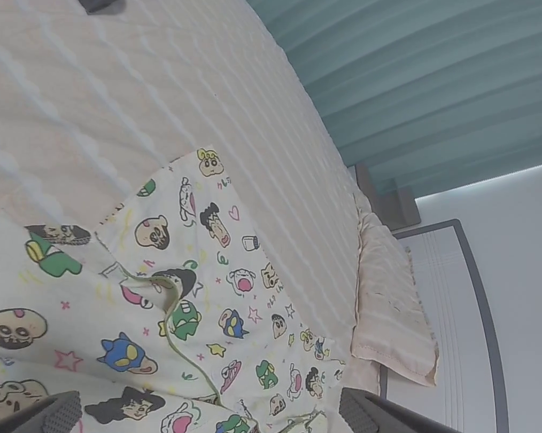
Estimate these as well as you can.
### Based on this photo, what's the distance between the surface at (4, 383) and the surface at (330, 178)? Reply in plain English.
Straight line: 102.7 cm.

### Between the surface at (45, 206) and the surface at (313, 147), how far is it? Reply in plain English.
Somewhere around 87.6 cm.

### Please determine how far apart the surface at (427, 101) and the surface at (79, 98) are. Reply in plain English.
roughly 162.6 cm

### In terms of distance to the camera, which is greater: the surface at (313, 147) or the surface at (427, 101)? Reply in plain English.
The surface at (427, 101) lies farther out.

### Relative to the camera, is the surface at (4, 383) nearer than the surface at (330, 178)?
yes

